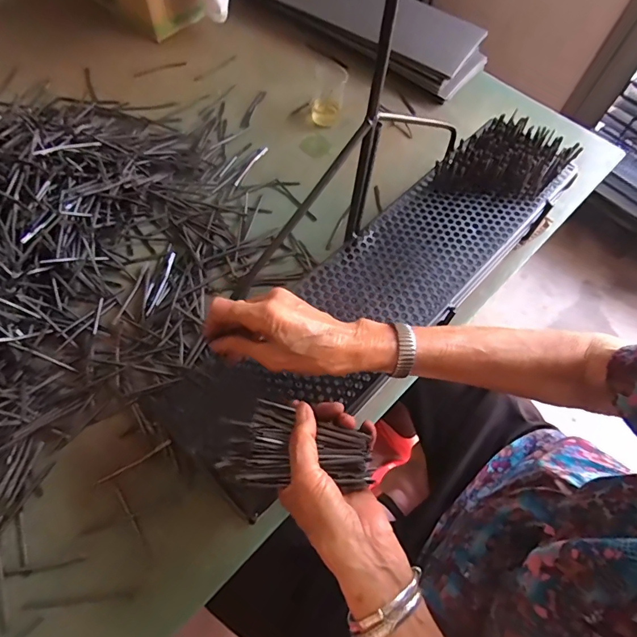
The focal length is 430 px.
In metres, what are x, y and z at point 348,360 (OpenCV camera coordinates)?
(0.026, 0.036, 0.369)

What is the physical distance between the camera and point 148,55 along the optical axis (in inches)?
30.38

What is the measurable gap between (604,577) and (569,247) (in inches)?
57.38

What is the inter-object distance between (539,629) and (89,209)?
2.083ft

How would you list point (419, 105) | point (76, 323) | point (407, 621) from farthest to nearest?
point (419, 105) > point (76, 323) > point (407, 621)

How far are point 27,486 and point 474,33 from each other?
0.980m

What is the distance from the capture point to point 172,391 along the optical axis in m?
0.433

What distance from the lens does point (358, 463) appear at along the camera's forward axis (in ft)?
1.140

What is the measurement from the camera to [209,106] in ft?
2.384

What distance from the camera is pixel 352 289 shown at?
0.493 m

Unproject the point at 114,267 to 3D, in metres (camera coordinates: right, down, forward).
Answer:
(-0.271, -0.067, 0.568)

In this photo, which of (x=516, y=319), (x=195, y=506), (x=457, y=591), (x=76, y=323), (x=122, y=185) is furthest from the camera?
(x=516, y=319)

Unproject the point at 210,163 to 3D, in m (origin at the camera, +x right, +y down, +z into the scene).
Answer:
(-0.166, -0.238, 0.658)

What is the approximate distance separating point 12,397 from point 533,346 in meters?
0.534

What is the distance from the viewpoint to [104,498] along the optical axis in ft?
1.485

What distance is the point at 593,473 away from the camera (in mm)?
429

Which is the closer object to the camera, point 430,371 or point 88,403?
point 430,371

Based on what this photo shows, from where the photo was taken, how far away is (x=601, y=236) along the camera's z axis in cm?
138.9

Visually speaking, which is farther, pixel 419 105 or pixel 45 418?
pixel 419 105

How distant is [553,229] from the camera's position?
2.184ft

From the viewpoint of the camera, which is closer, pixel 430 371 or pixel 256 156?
pixel 430 371

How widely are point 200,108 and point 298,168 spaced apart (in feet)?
0.681

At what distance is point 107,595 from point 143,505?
0.269ft
